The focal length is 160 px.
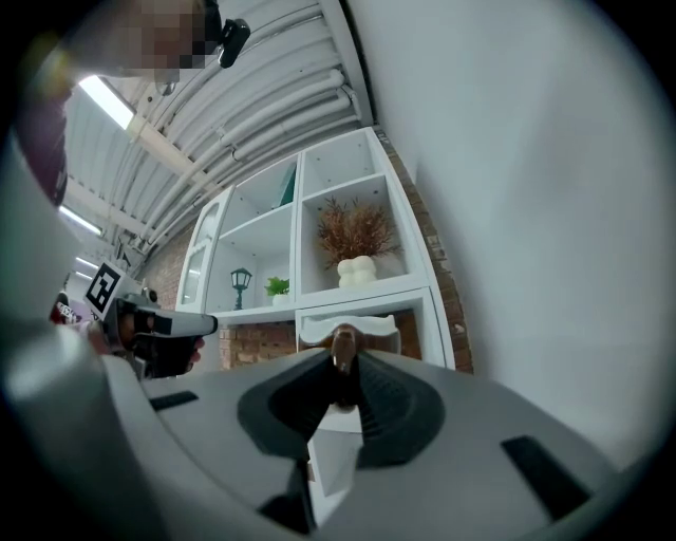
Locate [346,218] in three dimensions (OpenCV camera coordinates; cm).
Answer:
(1.5, -13.2, 39.4)

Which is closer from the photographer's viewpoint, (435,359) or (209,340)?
(435,359)

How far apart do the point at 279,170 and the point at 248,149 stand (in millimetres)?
760

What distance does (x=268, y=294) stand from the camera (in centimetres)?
46.8

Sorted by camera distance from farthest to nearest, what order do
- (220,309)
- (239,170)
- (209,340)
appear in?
(239,170) > (209,340) > (220,309)

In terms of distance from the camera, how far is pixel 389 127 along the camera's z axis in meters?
0.832

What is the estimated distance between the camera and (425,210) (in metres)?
0.678

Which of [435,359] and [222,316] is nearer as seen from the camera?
[435,359]

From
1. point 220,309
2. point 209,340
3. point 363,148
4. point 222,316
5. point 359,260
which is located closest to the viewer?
point 359,260

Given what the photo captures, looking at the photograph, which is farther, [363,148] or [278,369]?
[363,148]

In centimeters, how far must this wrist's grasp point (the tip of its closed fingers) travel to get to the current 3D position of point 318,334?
2.1

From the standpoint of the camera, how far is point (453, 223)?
473 mm

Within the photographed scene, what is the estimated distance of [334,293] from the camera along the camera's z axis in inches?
13.13

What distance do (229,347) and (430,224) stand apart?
4.076 ft

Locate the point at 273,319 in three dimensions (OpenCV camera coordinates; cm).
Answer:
(-25.5, 18.7, 55.7)

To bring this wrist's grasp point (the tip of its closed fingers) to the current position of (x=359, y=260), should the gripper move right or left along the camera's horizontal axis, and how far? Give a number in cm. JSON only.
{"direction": "right", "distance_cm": 5.2}

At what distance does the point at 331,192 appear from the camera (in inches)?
17.43

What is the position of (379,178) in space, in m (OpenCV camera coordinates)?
(0.109, -0.260, 0.408)

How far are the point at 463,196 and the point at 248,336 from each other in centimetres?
108.7

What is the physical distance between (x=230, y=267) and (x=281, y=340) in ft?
1.317

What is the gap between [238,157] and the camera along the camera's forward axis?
3.393 feet

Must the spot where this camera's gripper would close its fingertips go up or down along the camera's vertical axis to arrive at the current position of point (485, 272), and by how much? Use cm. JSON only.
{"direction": "up", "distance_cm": 4.7}

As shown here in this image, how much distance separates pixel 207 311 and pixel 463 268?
3.014 feet

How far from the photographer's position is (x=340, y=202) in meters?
0.473

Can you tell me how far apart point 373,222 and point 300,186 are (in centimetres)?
28.6

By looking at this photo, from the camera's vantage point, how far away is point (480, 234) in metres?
0.342

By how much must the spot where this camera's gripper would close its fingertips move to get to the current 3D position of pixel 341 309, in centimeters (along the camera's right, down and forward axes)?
(0.8, 2.7, 21.1)
